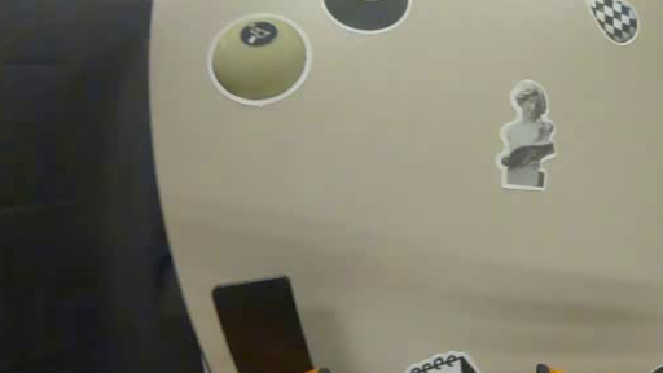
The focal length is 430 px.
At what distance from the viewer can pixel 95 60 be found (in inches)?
39.99

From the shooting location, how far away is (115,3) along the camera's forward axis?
3.612 feet

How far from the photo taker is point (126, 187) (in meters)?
0.990

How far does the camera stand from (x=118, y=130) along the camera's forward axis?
3.346 ft

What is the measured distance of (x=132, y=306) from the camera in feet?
2.928

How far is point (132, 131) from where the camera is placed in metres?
1.049

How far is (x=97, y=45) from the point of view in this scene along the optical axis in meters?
1.030

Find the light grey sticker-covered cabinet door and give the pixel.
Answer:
(430, 222)

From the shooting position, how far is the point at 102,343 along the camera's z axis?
31.71 inches
